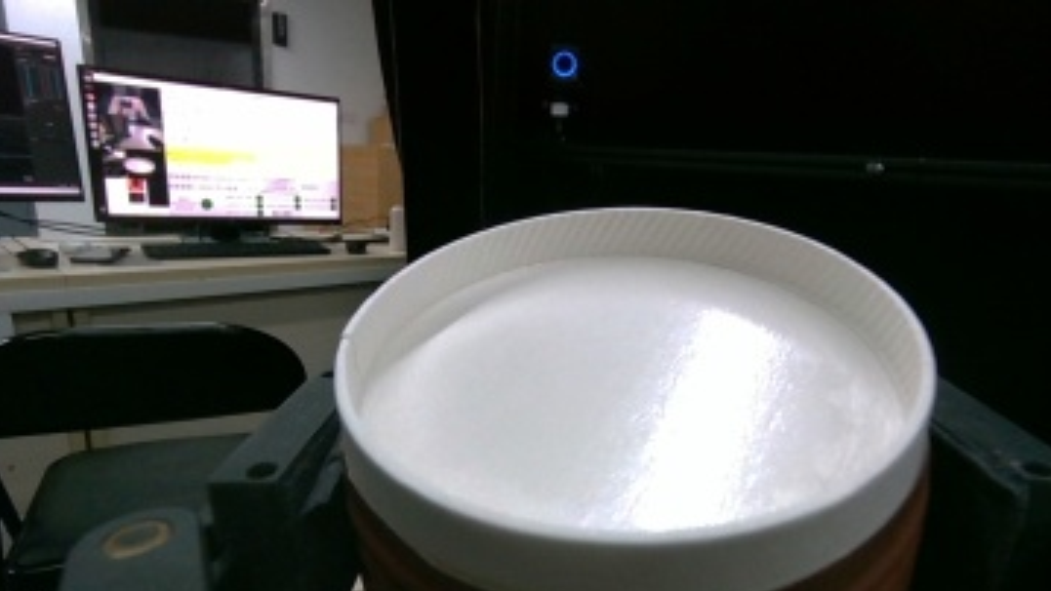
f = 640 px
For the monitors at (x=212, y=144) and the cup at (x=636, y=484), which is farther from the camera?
monitors

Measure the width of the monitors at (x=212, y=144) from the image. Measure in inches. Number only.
13.4

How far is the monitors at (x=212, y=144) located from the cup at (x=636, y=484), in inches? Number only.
74.3

